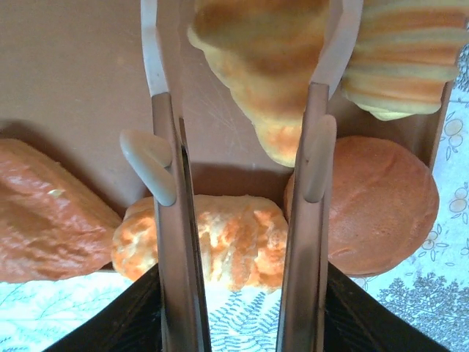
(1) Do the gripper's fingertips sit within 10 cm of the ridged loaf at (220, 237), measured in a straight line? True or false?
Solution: true
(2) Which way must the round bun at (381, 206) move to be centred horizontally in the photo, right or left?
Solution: left
